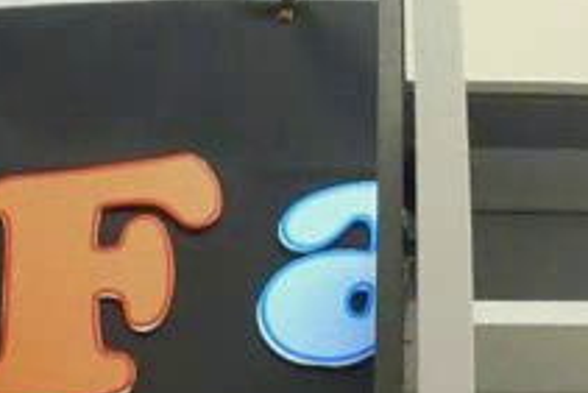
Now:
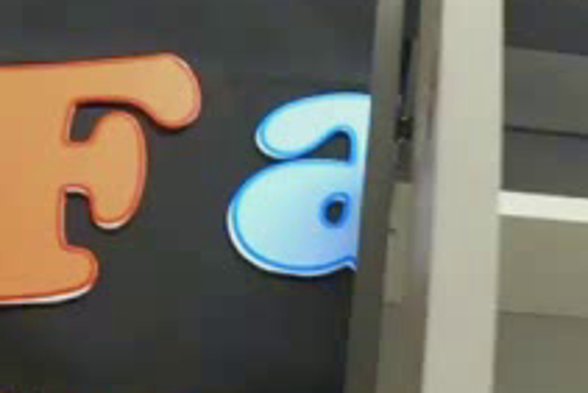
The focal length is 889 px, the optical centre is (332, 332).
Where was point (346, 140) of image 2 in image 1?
[364, 230]
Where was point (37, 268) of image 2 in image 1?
[77, 374]
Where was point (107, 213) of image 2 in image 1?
[140, 316]
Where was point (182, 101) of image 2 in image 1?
[204, 201]
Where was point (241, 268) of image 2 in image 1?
[272, 362]
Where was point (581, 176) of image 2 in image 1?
[572, 262]
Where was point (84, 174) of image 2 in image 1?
[116, 278]
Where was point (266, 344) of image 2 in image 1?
out of view
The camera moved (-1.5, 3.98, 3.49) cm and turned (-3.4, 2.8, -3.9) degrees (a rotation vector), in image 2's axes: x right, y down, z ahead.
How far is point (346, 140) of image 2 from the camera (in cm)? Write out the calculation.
Match in image 1: (364, 230)
Lens distortion: too large to triangulate
Depth ≈ 77.5 cm
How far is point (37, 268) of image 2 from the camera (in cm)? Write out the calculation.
Match in image 1: (77, 374)
Lens distortion: too large to triangulate
Depth ≈ 75.0 cm
